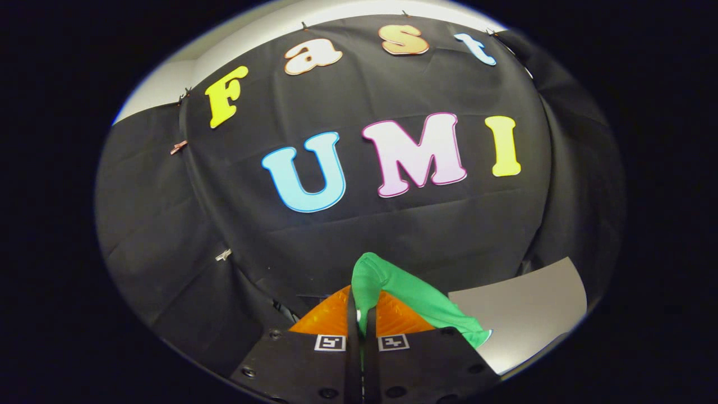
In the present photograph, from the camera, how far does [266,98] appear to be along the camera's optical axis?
1.702ft

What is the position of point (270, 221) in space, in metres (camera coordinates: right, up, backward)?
(-0.412, -0.061, -0.736)

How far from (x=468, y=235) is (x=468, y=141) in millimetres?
470

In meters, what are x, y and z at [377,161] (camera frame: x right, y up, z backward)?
(0.048, 0.198, -0.634)

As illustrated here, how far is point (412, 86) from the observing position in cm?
50.8

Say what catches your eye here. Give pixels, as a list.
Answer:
- green cloth (415, 297)

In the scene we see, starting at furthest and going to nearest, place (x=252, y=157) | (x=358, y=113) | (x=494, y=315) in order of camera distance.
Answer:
(x=252, y=157), (x=358, y=113), (x=494, y=315)

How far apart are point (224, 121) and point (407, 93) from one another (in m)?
0.784

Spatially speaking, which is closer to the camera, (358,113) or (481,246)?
(358,113)

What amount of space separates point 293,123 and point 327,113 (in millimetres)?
136

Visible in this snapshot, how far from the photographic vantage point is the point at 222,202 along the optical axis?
70.4cm

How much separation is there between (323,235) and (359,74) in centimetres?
75.4

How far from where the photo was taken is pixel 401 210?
0.710 m

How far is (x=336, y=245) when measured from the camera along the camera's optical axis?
0.776 m

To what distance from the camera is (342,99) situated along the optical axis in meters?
0.537

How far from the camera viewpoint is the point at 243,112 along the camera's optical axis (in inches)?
21.10

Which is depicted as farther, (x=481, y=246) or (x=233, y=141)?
(x=481, y=246)

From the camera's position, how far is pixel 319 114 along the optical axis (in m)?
0.560
